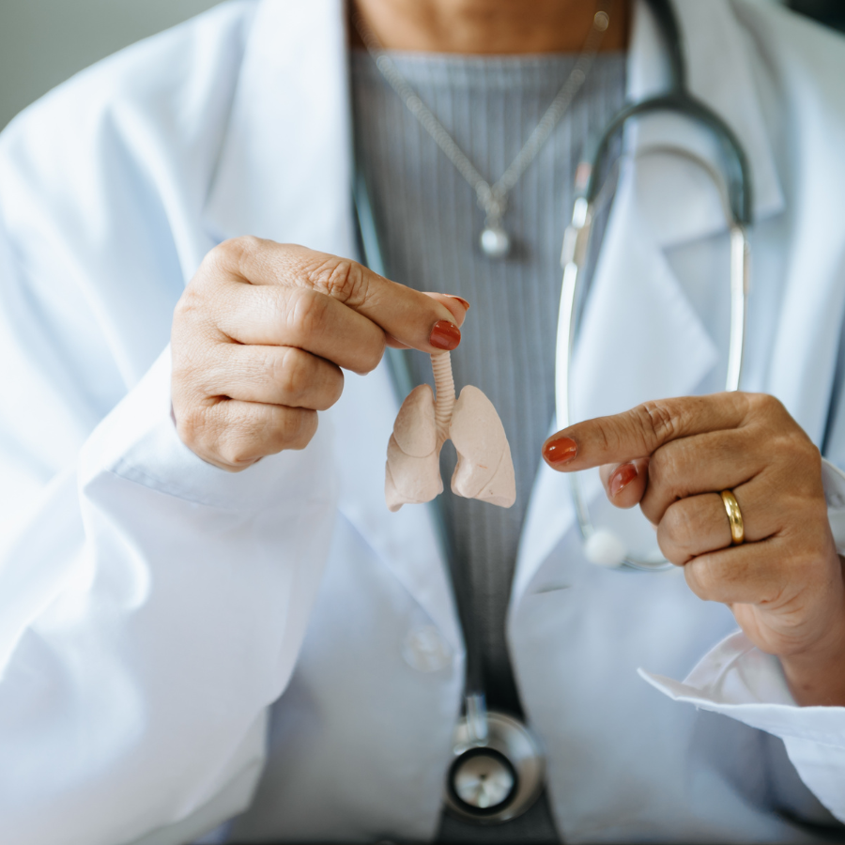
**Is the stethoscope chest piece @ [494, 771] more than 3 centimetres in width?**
Yes

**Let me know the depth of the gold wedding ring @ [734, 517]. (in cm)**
The gold wedding ring @ [734, 517] sits about 39.7 centimetres away.

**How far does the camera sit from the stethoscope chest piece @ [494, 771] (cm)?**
The depth is 52.8 centimetres.

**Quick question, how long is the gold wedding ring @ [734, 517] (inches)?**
Somewhere around 0.7 inches.

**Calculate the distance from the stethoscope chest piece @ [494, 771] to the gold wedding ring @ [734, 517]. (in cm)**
Just about 19.8 centimetres.

